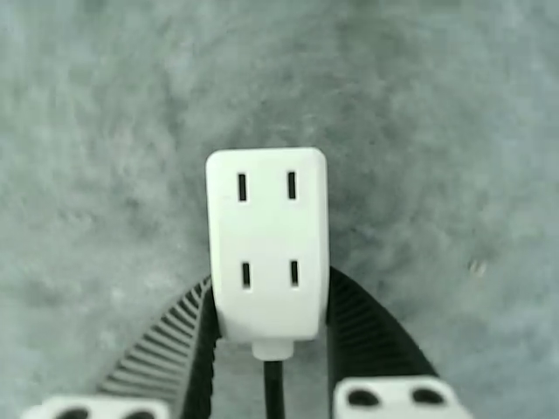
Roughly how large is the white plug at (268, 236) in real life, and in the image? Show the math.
Actual size ≈ 5.8 cm
Opposite edges: (265, 149), (274, 360)
Apparent size = √((274 − 265)² + (360 − 149)²) = 211 px
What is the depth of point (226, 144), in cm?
11.0
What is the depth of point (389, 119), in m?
0.112
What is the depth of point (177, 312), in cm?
9.9
